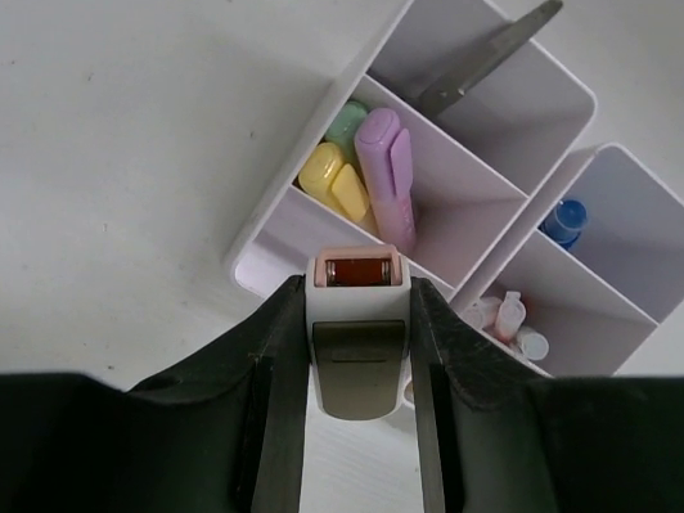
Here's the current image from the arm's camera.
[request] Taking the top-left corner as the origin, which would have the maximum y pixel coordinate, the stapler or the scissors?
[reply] the stapler
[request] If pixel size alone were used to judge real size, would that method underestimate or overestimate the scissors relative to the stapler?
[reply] underestimate
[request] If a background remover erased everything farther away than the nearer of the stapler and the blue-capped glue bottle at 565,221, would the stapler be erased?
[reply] no
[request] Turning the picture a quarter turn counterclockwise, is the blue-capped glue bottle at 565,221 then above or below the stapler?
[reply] above
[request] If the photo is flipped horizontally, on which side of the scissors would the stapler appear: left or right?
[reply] right
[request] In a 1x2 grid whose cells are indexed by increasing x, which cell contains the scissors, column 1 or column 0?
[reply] column 1
